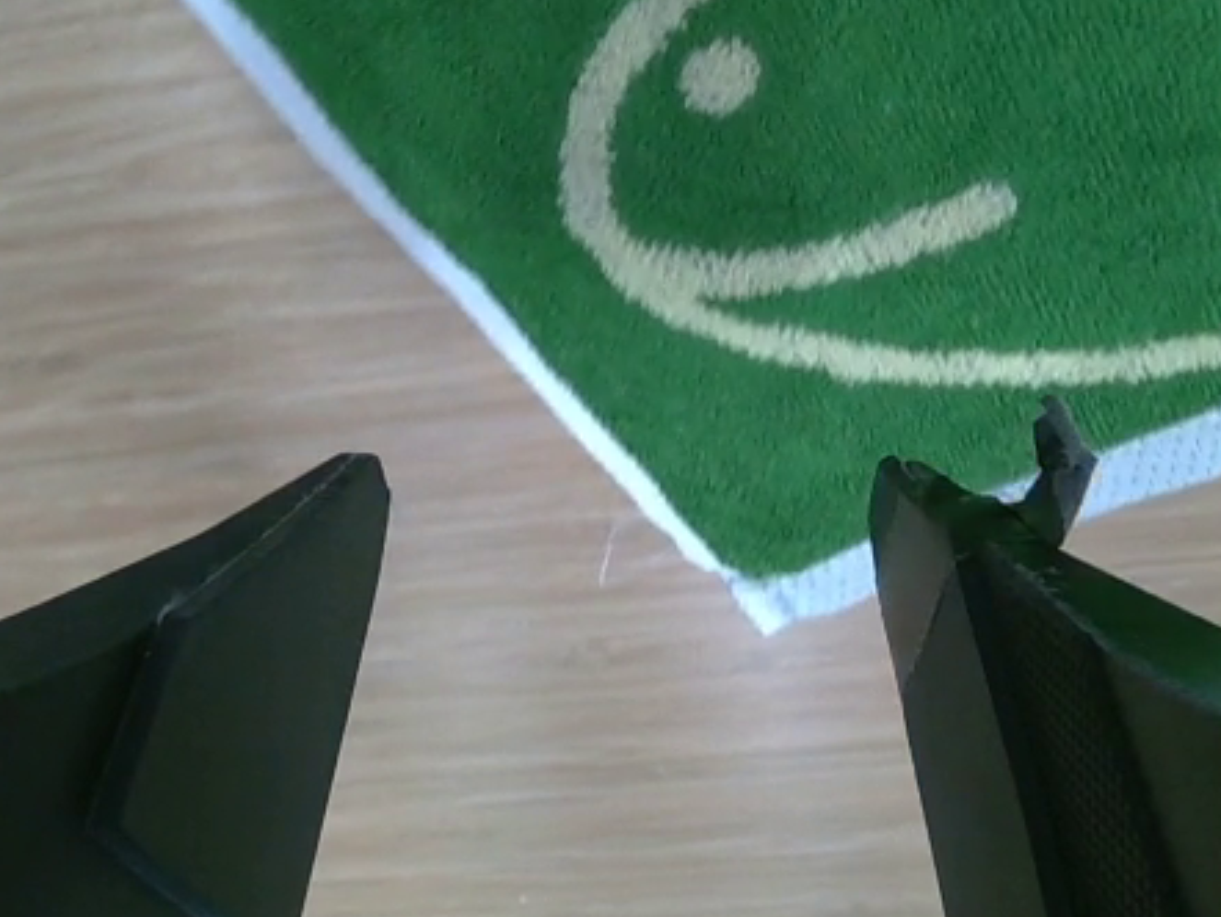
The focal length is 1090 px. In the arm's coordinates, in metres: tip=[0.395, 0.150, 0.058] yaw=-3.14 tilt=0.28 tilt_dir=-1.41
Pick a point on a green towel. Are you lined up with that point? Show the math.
Green towel: at (849, 73)
Where the gripper would land: (638, 313)
Gap right in the picture ≈ 0.031 m
Gap up in the picture ≈ 0.044 m
Picture right, in the arm's axes = (cos(yaw), sin(yaw)) = (cos(-3.14), sin(-3.14)) = (-1.000, -0.002)
Picture up, in the arm's axes = (-sin(yaw), cos(yaw)) = (0.002, -1.000)
Move = gap right · picture right + gap up · picture up = 0.031 · (-1.000, -0.002) + 0.044 · (0.002, -1.000) = (-0.031, -0.044) m
New position = tip + move = (0.395, 0.150) + (-0.031, -0.044) = (0.364, 0.106) m
Length of the move = √((-0.031)² + (-0.044)²) = 0.054 m
Lined up (within 0.02 m)? 0.054 ≥ 0.02, so no
